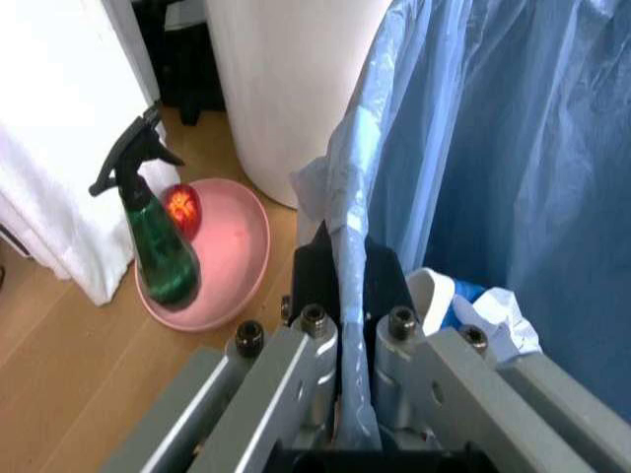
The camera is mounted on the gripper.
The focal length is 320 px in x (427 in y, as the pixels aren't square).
Query: At which pixel can you see a pink dish, and how far away, in inches?
Result: (233,247), 20.4 in
Query: From this vantage point, how far off is the point at (140,322)? Answer in a sentence.
Result: The distance between the lens and the point at (140,322) is 18.9 in.
Query: Depth of the point at (186,291) from the viewer? Answer in a sentence.
Result: The point at (186,291) lies at roughly 18.6 in from the camera.
